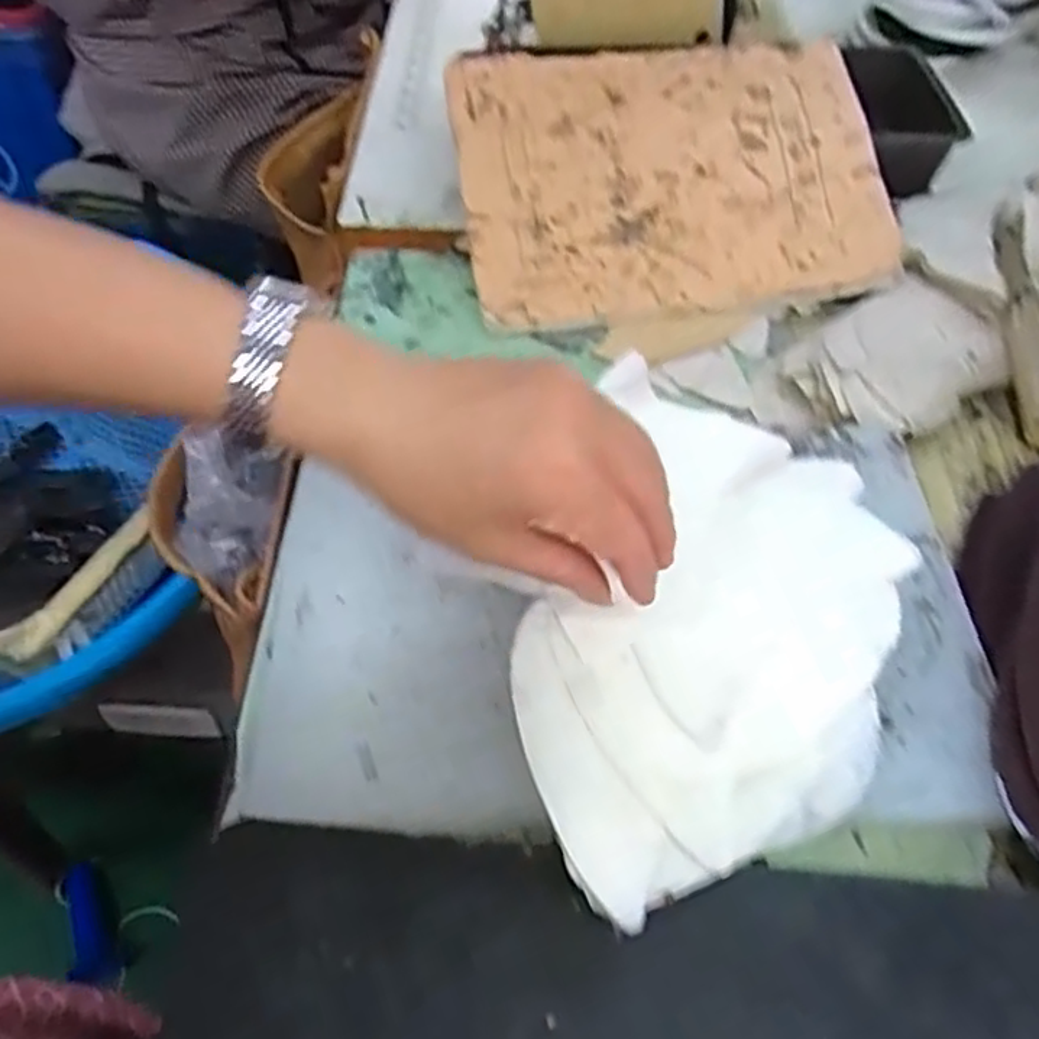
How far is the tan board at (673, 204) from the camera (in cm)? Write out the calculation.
Endpoints: (462, 199), (875, 153)
True size ≈ 25.4 cm
Size in the image = √((875 - 462)² + (199 - 153)²) = 416 px
Focal length ≈ 850 px
Depth = focal length × true size / size in the image = 850 × 25.4 / 416 = 51.9 cm
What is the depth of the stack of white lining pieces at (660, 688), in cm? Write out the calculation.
Endpoints: (599, 379), (834, 824)
True size ≈ 20.0 cm
Size in the image = √((834 - 599)² + (824 - 379)²) = 503 px
Depth = focal length × true size / size in the image = 850 × 20.0 / 503 = 33.8 cm
